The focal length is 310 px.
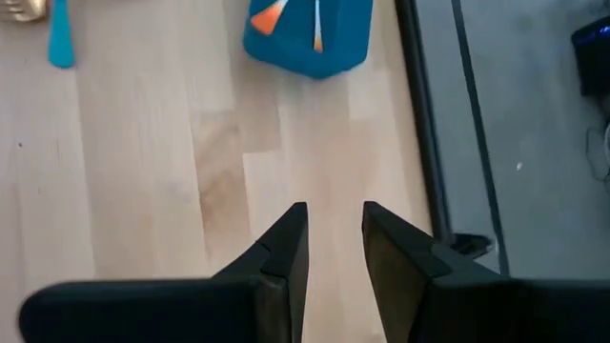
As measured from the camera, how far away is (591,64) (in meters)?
2.060

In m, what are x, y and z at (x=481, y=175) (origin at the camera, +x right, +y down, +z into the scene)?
(0.953, 0.015, 1.651)

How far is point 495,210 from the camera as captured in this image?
5.455ft

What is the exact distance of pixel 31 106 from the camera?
26.1 cm

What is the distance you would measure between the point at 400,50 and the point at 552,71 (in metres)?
2.196

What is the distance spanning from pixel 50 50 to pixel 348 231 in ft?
1.116

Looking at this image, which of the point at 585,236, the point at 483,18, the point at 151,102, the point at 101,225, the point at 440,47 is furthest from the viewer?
the point at 585,236

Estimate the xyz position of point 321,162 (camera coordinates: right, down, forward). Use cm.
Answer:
(2.1, -1.2, 36.3)

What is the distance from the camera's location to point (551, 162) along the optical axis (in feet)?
6.176

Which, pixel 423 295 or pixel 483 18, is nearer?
pixel 423 295

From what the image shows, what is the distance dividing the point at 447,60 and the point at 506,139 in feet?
1.885

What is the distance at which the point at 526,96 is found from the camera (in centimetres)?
186.1

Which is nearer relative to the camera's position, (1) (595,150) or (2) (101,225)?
(2) (101,225)

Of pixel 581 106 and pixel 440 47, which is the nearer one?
pixel 440 47

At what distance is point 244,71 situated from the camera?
13.29 inches

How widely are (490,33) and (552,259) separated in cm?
137.4

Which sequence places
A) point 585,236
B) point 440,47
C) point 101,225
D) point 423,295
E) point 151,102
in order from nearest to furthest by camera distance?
point 423,295 < point 101,225 < point 151,102 < point 440,47 < point 585,236

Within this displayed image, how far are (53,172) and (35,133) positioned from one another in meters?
0.036

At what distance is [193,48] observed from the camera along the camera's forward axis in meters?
0.319

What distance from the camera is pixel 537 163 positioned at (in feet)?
6.006

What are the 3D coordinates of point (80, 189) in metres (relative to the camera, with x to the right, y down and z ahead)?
(-0.195, 0.014, 0.269)

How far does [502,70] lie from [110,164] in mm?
2119

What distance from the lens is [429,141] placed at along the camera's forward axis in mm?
409
